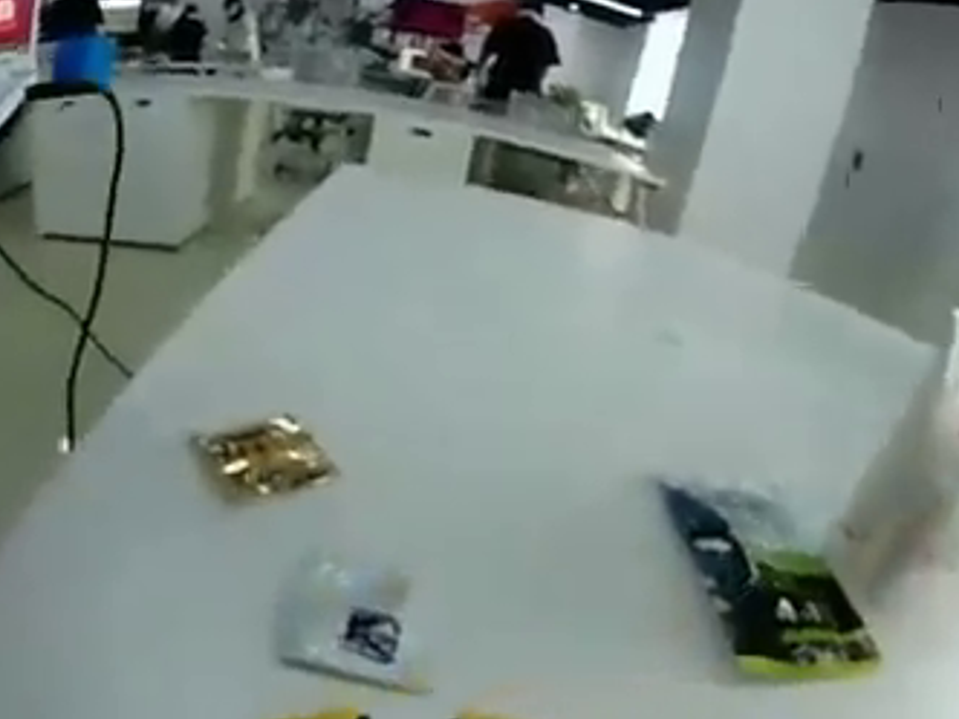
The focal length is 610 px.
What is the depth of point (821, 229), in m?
2.846
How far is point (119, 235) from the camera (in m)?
2.487
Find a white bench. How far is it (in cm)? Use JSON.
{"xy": [475, 350], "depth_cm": 47.7}
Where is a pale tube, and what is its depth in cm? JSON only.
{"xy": [917, 451], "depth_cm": 27.2}
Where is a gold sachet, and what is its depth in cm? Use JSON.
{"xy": [264, 457], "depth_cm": 32.0}
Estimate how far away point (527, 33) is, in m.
3.164
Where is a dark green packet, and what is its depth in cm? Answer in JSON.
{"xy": [769, 587], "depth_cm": 29.8}
